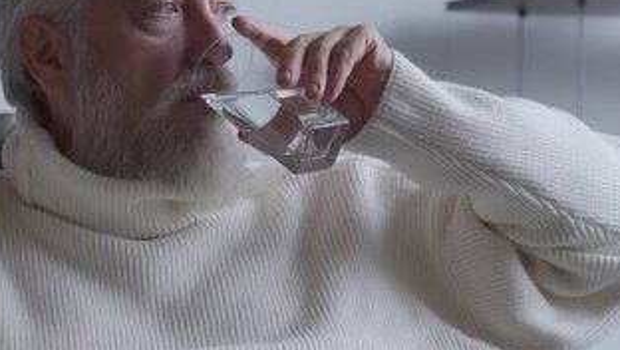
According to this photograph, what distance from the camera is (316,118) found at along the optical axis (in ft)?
5.09

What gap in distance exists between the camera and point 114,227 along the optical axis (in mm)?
1703

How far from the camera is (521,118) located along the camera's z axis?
5.55ft

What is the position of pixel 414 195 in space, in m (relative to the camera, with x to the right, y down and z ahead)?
(0.10, 0.02, 1.80)

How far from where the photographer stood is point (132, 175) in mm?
1735

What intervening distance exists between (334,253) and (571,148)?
0.25 m

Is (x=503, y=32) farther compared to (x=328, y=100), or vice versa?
(x=503, y=32)

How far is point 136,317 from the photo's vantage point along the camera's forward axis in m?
1.64

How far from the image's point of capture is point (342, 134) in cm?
159

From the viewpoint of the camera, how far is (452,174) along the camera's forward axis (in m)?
1.66

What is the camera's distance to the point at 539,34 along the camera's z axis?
325 centimetres

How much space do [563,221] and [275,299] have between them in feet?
0.91

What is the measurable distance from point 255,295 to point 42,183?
24 centimetres

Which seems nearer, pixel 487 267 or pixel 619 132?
pixel 487 267

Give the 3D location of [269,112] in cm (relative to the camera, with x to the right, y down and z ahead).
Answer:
(-4, -5, 156)

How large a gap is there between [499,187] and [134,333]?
362 millimetres

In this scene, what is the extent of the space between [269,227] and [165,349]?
18cm

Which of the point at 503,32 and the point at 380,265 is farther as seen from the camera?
the point at 503,32

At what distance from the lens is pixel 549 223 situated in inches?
66.2

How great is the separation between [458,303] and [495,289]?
0.15 ft

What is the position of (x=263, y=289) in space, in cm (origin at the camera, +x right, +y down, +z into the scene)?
(-4, 11, 168)
